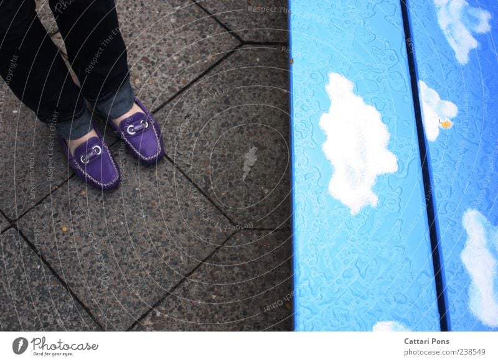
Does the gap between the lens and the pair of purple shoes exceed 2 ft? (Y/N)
Y
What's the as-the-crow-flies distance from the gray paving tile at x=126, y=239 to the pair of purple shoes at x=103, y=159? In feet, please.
0.6 ft
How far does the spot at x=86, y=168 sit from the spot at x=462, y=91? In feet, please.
2.6 ft
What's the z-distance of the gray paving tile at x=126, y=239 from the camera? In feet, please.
5.2 ft
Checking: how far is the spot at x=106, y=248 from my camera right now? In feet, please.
5.1 ft
